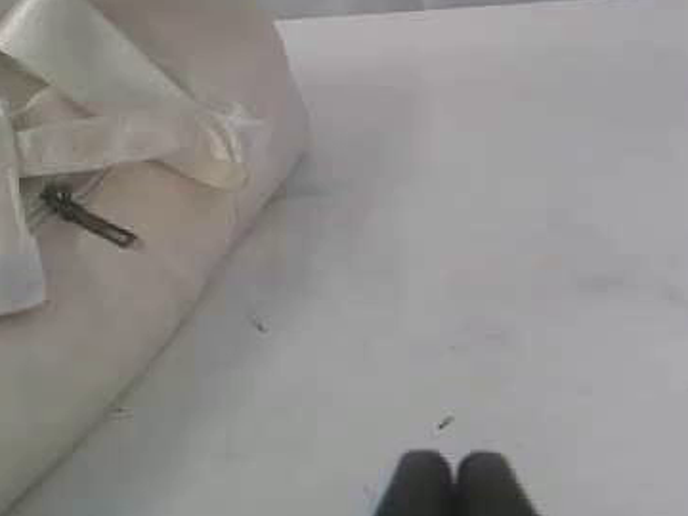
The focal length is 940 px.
[request] Guess how far the spot at pixel (650, 184) is from the lens. Answer in cm. Reply in plain English.
[reply] 48.2 centimeters.
[request] Guess how far the spot at pixel (394, 213) is from the lens. Answer in cm. Reply in plain English.
[reply] 48.8 centimeters.
[request] Guess how far the spot at pixel (287, 230) is from the lens. Answer in cm. Reply in plain English.
[reply] 48.6 centimeters.
